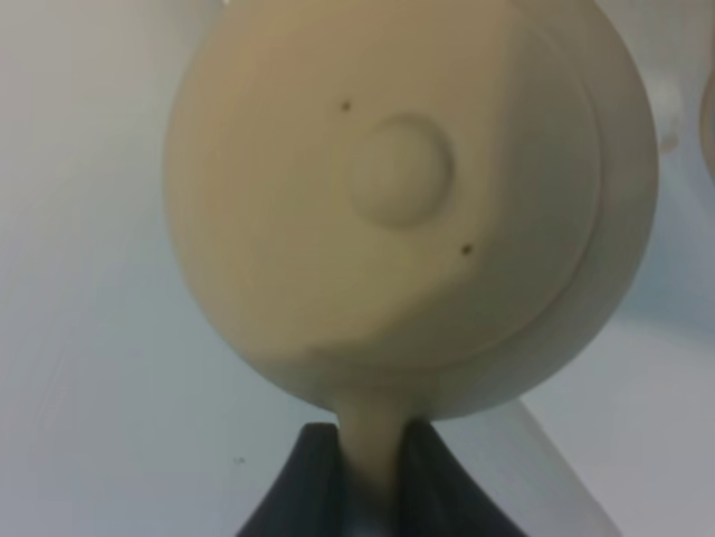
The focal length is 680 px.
Q: How far does the camera sit from point (x=597, y=402)? (in cm)
A: 27.8
Q: How much distance separates the camera from point (x=630, y=388)? (in cm)
A: 27.4
Q: Find out if point (x=545, y=401) is farther than 10 centimetres from the camera
A: yep
